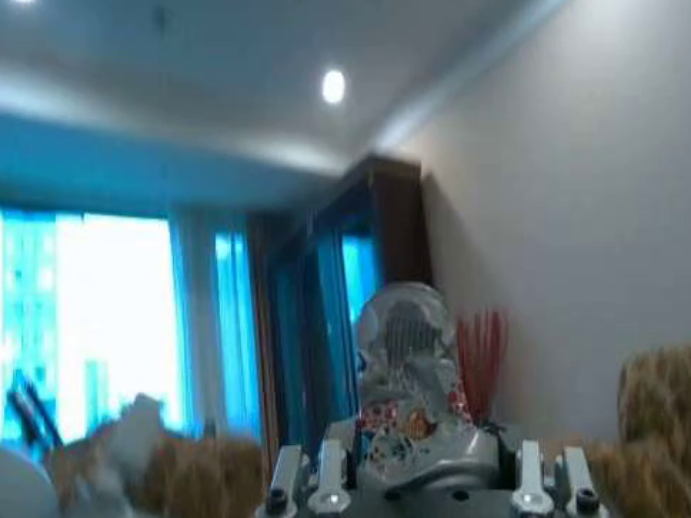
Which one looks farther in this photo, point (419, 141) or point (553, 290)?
point (419, 141)

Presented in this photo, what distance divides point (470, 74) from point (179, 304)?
285.5cm

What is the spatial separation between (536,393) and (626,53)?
1292mm

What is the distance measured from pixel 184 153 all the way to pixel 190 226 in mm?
1309

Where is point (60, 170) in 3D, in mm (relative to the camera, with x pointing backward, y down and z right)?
(-3164, -421, -1813)

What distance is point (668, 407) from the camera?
151.8cm

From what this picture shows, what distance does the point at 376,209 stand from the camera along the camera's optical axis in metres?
2.883

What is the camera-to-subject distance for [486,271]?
263.6cm

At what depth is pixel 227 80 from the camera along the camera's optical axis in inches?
119.22

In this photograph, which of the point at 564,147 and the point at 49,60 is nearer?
the point at 564,147

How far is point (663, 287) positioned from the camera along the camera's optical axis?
1.826m

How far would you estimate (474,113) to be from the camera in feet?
9.150

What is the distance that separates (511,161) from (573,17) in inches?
24.02

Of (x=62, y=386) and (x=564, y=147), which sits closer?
(x=564, y=147)

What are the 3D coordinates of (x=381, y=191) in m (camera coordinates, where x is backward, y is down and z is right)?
(-2.925, -0.316, 0.233)

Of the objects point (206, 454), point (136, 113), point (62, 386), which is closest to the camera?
point (206, 454)

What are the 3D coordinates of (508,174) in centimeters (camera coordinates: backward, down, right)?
(-253.9, -35.6, 91.6)

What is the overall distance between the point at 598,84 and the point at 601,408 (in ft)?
3.763

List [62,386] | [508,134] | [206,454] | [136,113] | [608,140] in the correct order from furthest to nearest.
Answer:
[62,386], [136,113], [508,134], [608,140], [206,454]

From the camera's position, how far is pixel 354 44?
112.40 inches

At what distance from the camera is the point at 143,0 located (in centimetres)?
244.0

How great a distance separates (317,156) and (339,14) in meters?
1.066

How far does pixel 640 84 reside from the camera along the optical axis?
195.9cm
